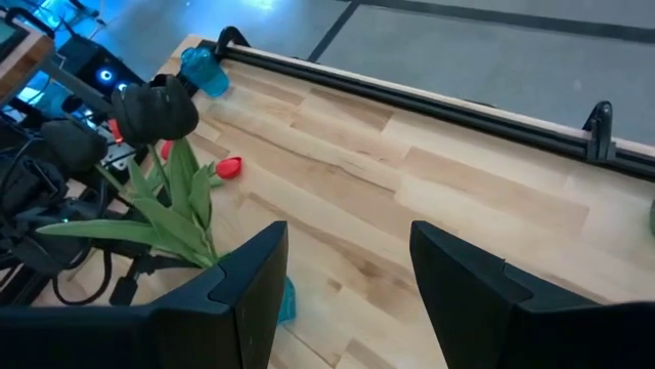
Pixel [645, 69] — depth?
about 48.7 in
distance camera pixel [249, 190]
about 22.2 in
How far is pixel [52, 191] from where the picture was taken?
about 16.0 in
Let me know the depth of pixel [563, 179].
about 15.4 in
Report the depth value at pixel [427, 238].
about 3.7 in
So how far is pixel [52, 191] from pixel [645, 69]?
about 70.9 in
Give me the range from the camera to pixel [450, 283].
about 3.2 in
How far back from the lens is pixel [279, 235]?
about 3.6 in
